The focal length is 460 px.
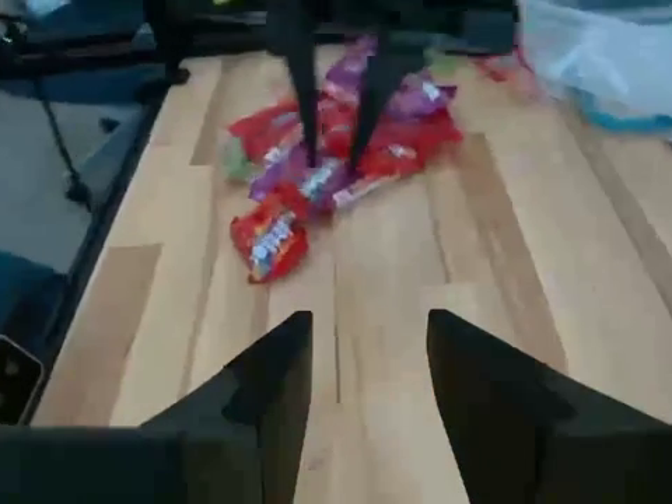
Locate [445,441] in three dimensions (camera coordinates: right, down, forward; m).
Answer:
(0.058, 0.100, 0.238)

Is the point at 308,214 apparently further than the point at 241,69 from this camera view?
No

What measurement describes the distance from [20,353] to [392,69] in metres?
0.272

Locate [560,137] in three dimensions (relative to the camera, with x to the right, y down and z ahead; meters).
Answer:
(0.187, -0.095, 0.379)

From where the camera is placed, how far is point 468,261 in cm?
31.0

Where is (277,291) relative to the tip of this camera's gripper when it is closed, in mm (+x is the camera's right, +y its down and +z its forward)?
(-49, 8, 202)

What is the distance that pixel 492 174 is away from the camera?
361 mm

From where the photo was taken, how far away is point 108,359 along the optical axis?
29.1 cm

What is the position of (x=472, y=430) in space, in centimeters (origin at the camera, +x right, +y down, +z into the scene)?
(2.4, 3.2, 8.1)

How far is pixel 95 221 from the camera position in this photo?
376mm

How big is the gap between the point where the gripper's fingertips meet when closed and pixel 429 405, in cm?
16.3

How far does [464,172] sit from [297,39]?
0.182m

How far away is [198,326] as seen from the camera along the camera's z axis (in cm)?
30.0

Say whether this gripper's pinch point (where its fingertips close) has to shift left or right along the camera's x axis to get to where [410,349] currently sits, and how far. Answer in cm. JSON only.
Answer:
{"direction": "right", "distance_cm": 3.5}

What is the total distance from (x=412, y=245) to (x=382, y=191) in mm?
61

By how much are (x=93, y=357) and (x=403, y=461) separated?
20.6 centimetres

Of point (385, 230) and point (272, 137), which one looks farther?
point (272, 137)

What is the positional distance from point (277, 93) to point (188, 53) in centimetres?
15.4

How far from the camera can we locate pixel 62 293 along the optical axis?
1.088 ft

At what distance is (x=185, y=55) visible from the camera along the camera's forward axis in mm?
539

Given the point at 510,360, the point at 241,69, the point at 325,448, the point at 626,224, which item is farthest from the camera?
the point at 241,69

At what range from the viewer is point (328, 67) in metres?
0.484

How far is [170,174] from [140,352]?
17.8 cm

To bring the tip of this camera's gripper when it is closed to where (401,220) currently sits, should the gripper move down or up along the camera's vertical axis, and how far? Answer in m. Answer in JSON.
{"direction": "up", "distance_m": 0.042}

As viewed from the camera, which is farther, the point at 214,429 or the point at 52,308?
the point at 52,308

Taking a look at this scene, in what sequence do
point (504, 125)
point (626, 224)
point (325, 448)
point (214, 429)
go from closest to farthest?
point (214, 429)
point (325, 448)
point (626, 224)
point (504, 125)

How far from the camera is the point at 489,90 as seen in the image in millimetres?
432
